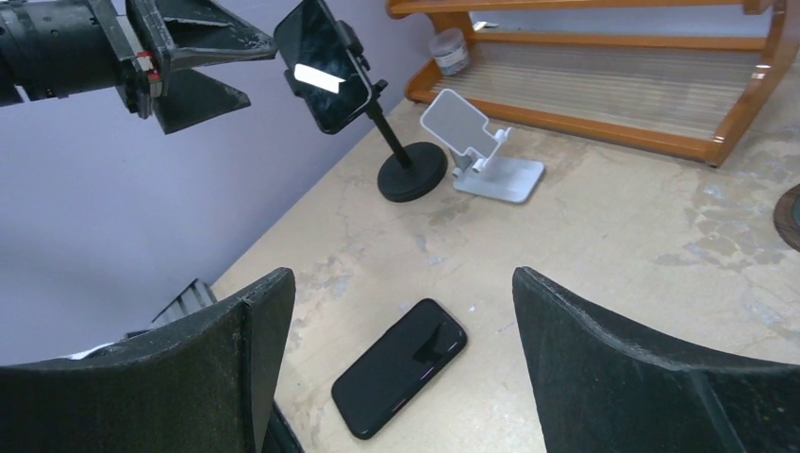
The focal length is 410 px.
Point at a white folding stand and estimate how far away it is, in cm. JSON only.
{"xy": [501, 178], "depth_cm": 52.4}
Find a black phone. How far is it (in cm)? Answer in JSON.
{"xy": [421, 343], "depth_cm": 42.7}
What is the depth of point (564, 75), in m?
0.607
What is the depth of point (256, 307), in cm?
11.0
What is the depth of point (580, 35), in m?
0.612
